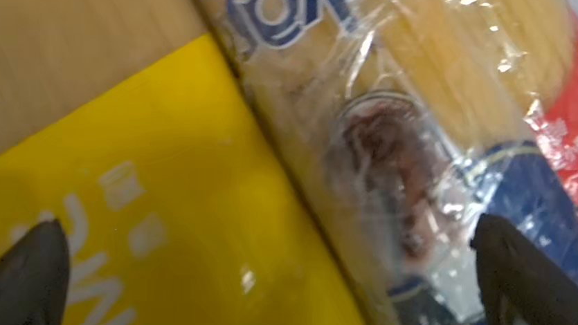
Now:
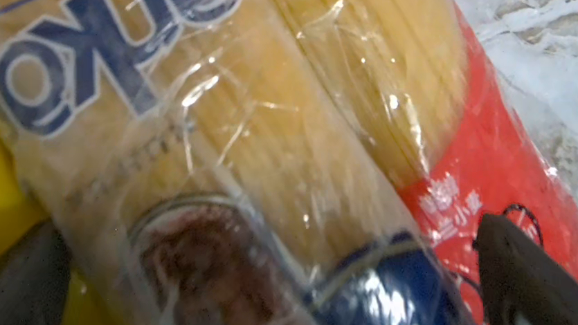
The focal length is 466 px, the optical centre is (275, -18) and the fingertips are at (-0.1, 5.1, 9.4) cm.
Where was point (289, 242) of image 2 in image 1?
[449, 132]
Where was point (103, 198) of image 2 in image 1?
[319, 90]
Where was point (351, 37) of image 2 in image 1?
[481, 5]
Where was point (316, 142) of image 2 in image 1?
[467, 66]
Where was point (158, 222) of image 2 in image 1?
[358, 108]
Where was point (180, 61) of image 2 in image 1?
out of view
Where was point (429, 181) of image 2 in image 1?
[542, 122]
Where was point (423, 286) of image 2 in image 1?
[546, 180]
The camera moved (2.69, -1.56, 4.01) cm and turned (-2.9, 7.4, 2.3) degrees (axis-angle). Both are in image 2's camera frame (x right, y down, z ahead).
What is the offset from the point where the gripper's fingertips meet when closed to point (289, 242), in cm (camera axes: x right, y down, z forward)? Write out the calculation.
In image 1: (449, 132)
Lens distortion: small
Without the rotation = (449, 132) rotated by (2.9, -7.4, -2.3) degrees = (386, 96)
Parallax in y = 96 - 242 = -146 px
Pixels from centre = 96 - (-18) = 114 px
Depth = (focal length · move down - pixels from centre · move ahead) / parallax = (466 · (-1.56) - 114 · 4.01) / (-146) = (-726.96 - 457.14) / (-146) = -1184.1 / (-146) = 8.1 cm
Right of the camera ≈ 0.2 cm
Down from the camera ≈ 4.2 cm
From the fingertips = (right, down, depth) - fingertips = (0.2, 4.2, 8.1) - (-0.1, 5.1, 9.4) = (0.3, -0.9, -1.3) cm
Between the fingers? maybe
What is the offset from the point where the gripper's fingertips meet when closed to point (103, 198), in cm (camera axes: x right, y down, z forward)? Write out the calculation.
In image 1: (319, 90)
Lens distortion: small
Without the rotation = (319, 90) rotated by (2.9, -7.4, -2.3) degrees = (262, 64)
Parallax in x = 262 - 103 = 159 px
Pixels from centre = 262 - 275 = -13 px
Depth = (focal length · move right - pixels from centre · move ahead) / parallax = (466 · 2.69 - (-13) · 4.01) / 159 = (1253.54 - (-52.13)) / 159 = 1305.67 / 159 = 8.2 cm
Right of the camera ≈ -3.0 cm
Down from the camera ≈ 3.5 cm
From the fingertips = (right, down, depth) - fingertips = (-3.0, 3.5, 8.2) - (-0.1, 5.1, 9.4) = (-2.9, -1.6, -1.2) cm
Between the fingers? no
